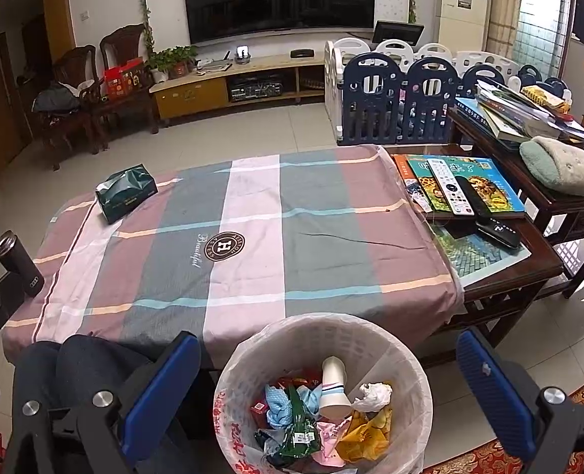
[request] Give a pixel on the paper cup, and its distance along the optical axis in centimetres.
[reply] [334, 388], 44 cm
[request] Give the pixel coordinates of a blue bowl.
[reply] no blue bowl visible
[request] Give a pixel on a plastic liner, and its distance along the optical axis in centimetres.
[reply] [400, 466], 27 cm
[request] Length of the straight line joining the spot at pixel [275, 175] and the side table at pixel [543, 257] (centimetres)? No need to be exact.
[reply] 66
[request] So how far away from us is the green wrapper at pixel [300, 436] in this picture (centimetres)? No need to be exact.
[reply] 37
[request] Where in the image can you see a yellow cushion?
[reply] no yellow cushion in this image
